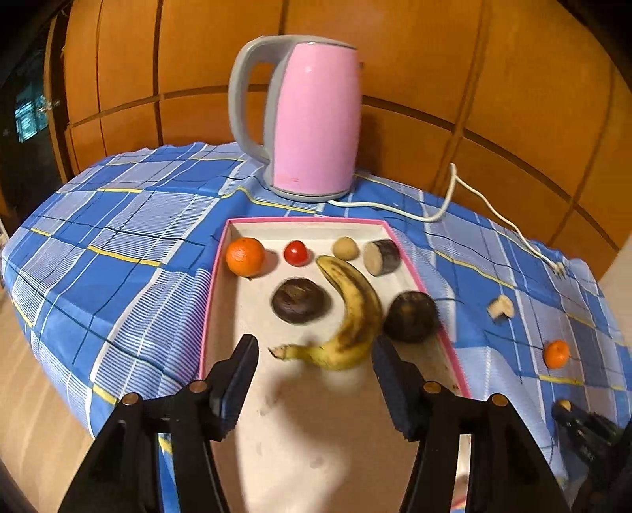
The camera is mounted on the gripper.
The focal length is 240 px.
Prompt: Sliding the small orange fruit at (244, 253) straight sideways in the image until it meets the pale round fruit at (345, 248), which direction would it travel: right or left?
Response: right

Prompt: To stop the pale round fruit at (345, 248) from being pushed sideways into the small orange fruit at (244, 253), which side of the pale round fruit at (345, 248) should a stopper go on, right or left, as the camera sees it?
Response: left

